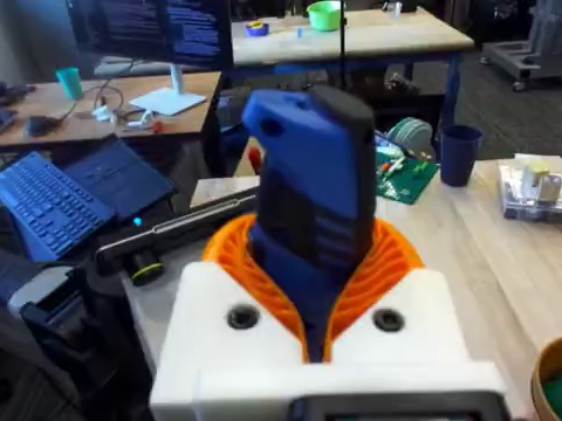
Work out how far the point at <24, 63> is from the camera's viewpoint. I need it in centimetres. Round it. 300cm
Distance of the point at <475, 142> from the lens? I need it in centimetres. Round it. 77cm
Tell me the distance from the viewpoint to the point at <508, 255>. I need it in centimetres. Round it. 64cm
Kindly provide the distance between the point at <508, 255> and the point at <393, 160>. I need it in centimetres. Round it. 34cm
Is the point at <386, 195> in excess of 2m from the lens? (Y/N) N
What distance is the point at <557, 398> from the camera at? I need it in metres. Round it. 0.40m
